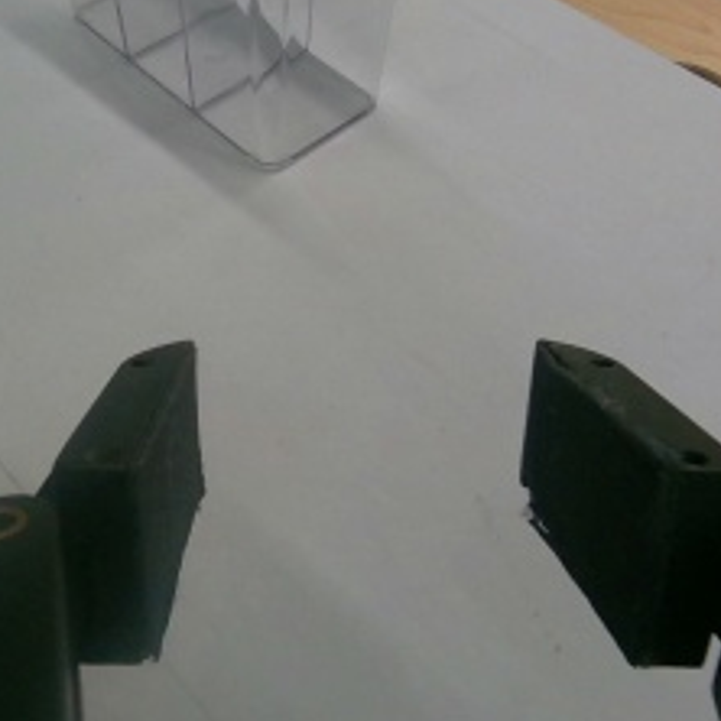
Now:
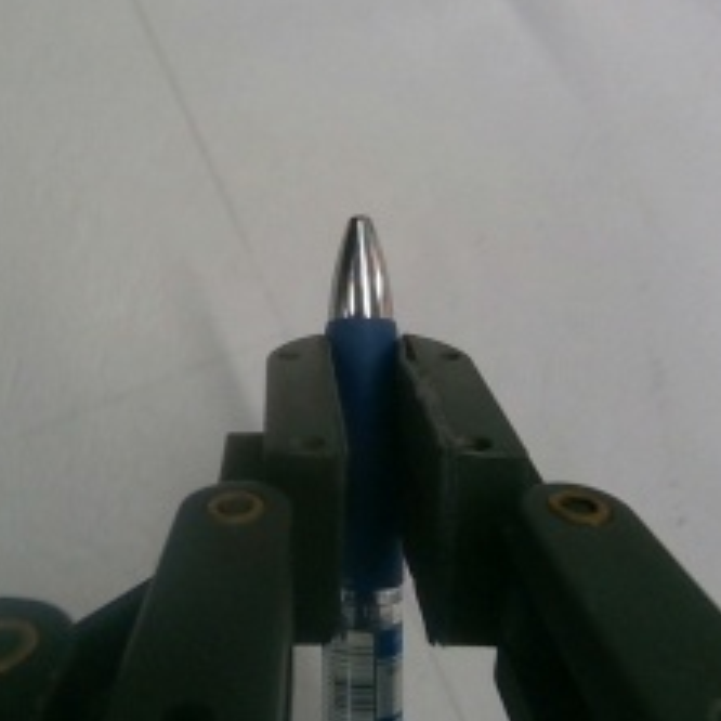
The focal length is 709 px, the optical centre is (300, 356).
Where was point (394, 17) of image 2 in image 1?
[140, 256]
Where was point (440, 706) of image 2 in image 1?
out of view
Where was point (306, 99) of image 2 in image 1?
[78, 360]
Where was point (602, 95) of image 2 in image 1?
[347, 265]
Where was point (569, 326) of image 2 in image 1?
[392, 492]
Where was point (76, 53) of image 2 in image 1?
out of view
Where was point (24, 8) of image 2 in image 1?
out of view
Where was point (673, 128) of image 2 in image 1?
[418, 273]
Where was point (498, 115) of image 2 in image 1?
[262, 314]
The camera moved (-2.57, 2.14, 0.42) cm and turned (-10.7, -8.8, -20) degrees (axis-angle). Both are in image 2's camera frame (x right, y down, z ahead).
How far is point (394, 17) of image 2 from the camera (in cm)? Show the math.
Match in image 1: (140, 256)
Lens distortion: small
Corrected for the turn = (140, 256) rotated by (10.7, 8.8, 20) degrees = (313, 89)
Disparity in x = 313 − 394 = -81 px
Pixels from centre = 313 − 300 = 13 px
Depth = (focal length × move right − pixels from centre × move ahead) / disparity = (709 × (-2.57) − 13 × 0.42) / (-81) = (-1822.13 − 5.46) / (-81) = -1827.59 / (-81) = 22.6 cm
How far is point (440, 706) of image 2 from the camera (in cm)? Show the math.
Match in image 1: out of view, so can't triangulate
Estimated depth ≈ 15.6 cm
